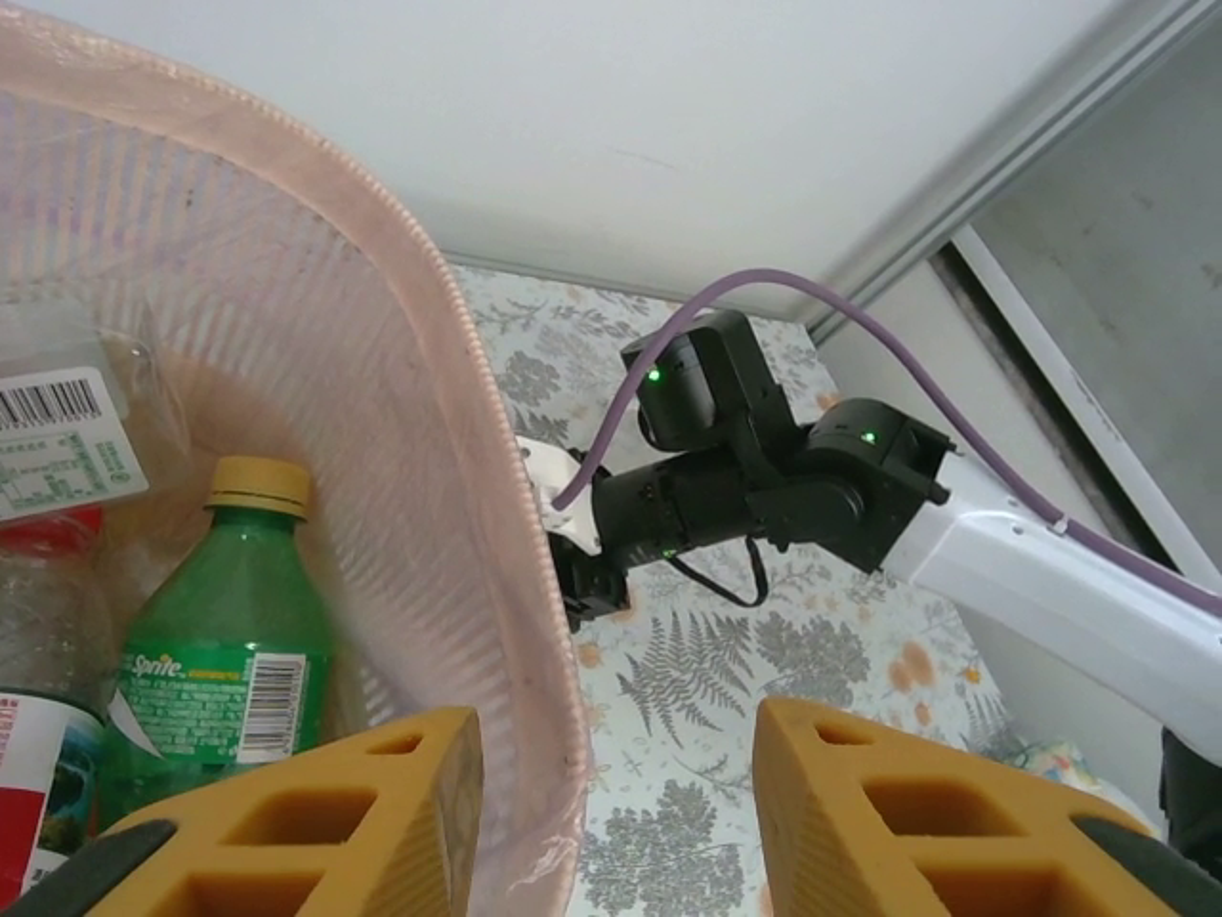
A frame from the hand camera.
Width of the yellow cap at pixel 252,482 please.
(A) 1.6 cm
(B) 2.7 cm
A
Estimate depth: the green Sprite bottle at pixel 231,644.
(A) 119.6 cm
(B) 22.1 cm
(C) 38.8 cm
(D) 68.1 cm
B
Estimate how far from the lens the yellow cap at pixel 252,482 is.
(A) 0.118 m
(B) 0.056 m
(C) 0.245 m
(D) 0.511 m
C
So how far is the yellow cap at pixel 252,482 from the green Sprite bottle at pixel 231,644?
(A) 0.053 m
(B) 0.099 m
A
